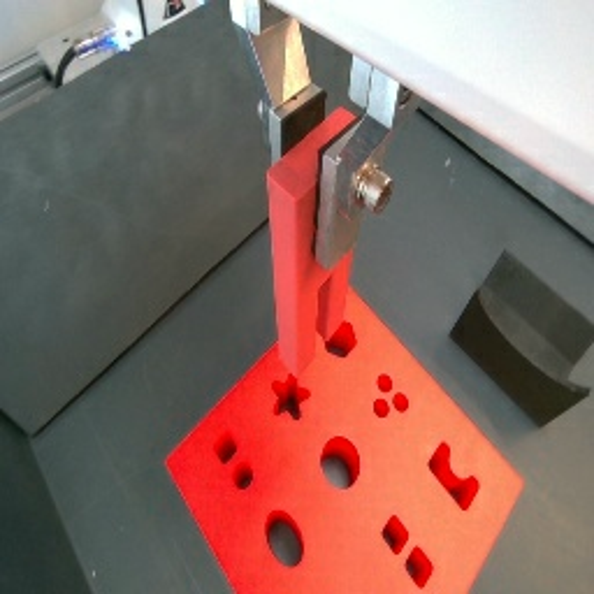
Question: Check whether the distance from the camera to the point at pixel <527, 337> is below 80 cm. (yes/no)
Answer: yes

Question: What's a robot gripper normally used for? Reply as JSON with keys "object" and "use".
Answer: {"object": "robot gripper", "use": "grasping and holding objects"}

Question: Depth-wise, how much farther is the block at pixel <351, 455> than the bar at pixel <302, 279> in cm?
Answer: 19.5

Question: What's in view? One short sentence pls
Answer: A metal gripper holding a red piece, a flat plate with shaped holes, and a dark block with a curved cutout.

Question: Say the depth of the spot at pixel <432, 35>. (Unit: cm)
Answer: 6.7

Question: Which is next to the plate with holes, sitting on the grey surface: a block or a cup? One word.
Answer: block

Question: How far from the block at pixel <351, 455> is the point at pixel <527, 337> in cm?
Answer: 25.4

